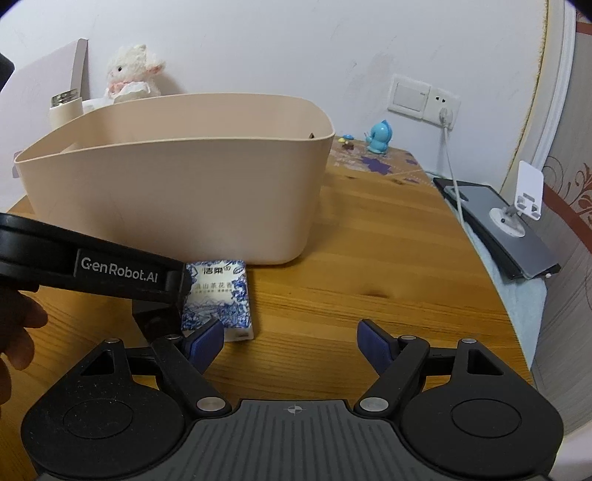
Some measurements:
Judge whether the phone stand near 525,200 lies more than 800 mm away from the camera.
No.
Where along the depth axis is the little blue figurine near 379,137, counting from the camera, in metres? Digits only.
0.506
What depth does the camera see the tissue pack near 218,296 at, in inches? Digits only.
7.3
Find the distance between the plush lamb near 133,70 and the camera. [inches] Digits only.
15.8
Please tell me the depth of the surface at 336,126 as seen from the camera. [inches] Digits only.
22.7
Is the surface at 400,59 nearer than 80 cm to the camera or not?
Yes.
